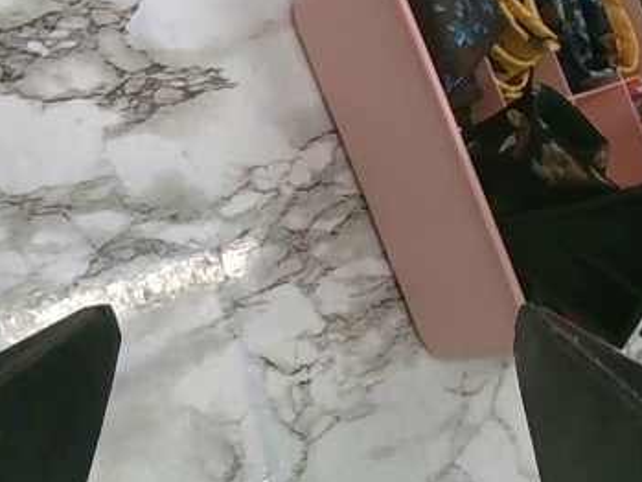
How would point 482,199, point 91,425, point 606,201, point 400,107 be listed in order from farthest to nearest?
1. point 400,107
2. point 482,199
3. point 606,201
4. point 91,425

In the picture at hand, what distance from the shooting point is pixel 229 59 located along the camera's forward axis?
35.6 cm

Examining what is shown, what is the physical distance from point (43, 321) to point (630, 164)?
0.34 meters

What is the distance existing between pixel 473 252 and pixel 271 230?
3.78 inches

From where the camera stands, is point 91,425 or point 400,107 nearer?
point 91,425

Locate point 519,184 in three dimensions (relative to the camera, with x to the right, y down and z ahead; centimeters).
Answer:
(8.7, -2.5, 31.4)

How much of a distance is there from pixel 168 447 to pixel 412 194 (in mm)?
158

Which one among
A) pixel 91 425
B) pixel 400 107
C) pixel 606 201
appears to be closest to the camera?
pixel 91 425

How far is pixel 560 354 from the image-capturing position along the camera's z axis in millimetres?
120

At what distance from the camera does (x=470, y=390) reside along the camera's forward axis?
1.296 feet

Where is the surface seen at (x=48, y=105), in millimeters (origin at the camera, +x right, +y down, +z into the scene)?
(-113, -56, 300)

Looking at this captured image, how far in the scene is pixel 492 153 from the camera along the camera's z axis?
0.32 m

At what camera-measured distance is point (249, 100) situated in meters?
0.36

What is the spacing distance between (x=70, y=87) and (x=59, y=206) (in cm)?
5.3

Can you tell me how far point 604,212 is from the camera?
0.29 meters

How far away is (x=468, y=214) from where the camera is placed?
31.7 cm

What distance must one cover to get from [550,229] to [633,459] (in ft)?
0.74

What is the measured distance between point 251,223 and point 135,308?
70mm

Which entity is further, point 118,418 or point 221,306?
point 221,306

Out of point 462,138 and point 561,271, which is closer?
point 561,271

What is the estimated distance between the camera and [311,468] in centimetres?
33.0

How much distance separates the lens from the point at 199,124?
338mm

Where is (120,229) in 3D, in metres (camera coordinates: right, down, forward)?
(-0.084, -0.005, 0.305)
